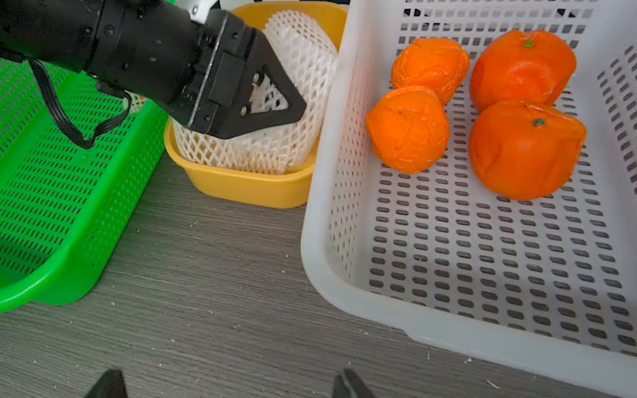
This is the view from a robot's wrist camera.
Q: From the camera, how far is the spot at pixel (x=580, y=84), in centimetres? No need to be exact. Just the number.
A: 43
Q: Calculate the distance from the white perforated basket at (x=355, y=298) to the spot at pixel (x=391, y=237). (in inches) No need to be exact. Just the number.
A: 6
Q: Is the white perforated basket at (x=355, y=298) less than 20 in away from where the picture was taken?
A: Yes
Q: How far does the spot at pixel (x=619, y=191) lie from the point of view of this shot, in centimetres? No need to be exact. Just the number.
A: 37
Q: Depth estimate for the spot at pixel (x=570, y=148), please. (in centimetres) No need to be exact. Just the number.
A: 31
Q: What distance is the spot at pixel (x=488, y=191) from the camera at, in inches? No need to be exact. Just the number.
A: 15
